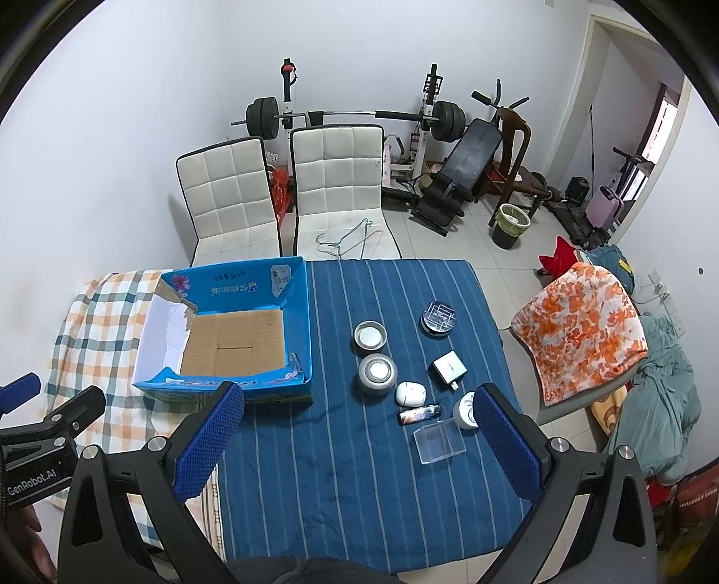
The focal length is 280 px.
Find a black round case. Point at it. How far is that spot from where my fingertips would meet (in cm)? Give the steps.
Where the fingertips would meet: pixel (358, 381), depth ~ 12.9 cm
Black round case: pixel (437, 318), depth ~ 57.6 cm
Forward = object depth - fingertip depth = 57.6 - 12.9 = 44.7 cm
Right of the fingertips ~ 17.3 cm
Down from the fingertips ~ -0.8 cm
Straight-line distance = sqrt(forward**2 + right**2 + down**2) = sqrt(44.7**2 + 17.3**2 + (-0.8)**2) = 47.9 cm
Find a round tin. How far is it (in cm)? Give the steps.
Position in the image: (371, 336)
Opposite edges: (353, 336), (386, 336)
Span in the image = 386 - 353 = 33 px
Physical span ~ 6.7 cm
Depth = focal length * physical span / span in the image = 280 * 6.7 / 33 = 56.8 cm
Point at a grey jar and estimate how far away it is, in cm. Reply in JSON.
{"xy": [378, 374], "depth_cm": 47.7}
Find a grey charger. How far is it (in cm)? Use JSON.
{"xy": [448, 369], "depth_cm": 50.8}
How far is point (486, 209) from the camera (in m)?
2.142
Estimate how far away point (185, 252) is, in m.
1.289
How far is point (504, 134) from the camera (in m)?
1.497
